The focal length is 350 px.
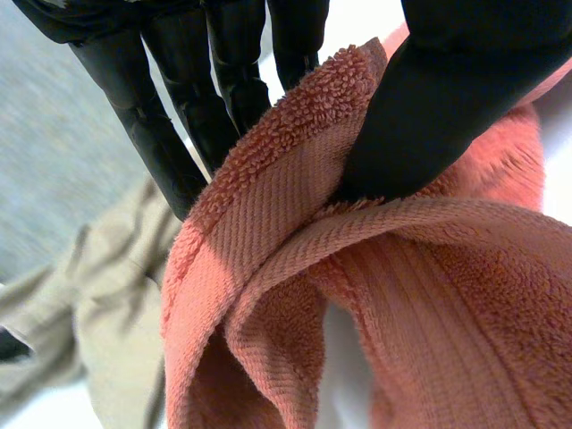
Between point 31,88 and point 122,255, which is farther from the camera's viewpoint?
point 31,88

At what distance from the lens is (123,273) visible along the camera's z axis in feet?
0.959

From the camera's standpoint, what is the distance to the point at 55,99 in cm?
57.9

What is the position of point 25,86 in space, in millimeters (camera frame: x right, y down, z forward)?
(-419, -211, 557)

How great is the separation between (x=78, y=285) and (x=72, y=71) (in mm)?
452

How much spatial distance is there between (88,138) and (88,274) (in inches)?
15.84

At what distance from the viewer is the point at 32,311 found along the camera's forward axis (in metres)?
0.259

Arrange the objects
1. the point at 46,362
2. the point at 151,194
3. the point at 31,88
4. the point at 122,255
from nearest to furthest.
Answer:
the point at 46,362 → the point at 122,255 → the point at 151,194 → the point at 31,88

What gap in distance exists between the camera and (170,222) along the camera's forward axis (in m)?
0.321

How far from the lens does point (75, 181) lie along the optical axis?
62.8cm

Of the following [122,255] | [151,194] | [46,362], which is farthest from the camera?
[151,194]

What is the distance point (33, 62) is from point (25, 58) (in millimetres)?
11

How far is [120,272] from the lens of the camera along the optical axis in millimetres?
293

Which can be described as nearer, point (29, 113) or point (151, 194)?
point (151, 194)

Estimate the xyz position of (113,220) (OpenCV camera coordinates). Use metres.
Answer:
(-0.200, 0.003, 0.403)

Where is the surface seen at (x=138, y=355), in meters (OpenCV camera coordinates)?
(-0.102, 0.095, 0.239)

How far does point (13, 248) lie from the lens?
61.7 centimetres

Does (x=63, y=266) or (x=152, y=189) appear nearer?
(x=63, y=266)

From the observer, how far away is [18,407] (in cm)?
31.5

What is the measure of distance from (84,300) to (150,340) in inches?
2.63

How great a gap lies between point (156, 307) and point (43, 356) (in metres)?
0.085

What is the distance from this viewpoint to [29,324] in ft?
0.815

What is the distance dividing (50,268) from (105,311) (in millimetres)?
240
